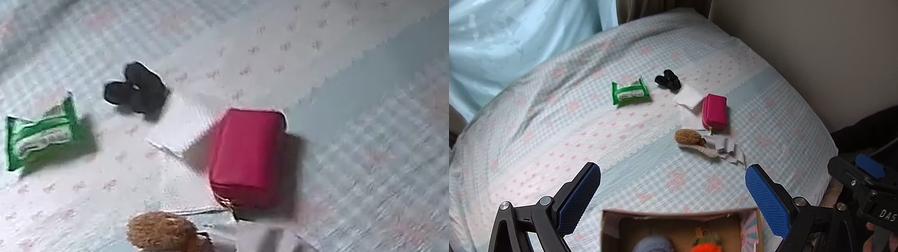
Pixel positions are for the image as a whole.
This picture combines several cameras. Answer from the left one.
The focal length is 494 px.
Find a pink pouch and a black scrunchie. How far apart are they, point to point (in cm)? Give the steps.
Pink pouch: at (248, 157), depth ≈ 48.1 cm
Black scrunchie: at (136, 90), depth ≈ 57.3 cm
Gap in the image plane ≈ 15.8 cm
Depth gap = 57.3 − 48.1 = 9.2 cm
Distance = √(gap in the image plane² + depth gap²) = √(15.8² + 9.2²) = 18.3 cm
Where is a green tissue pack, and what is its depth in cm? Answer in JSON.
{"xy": [47, 134], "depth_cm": 54.7}
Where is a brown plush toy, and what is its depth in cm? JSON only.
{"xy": [165, 235], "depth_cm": 44.9}
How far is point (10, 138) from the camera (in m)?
0.563
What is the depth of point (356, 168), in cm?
50.2
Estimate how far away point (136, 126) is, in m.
0.575
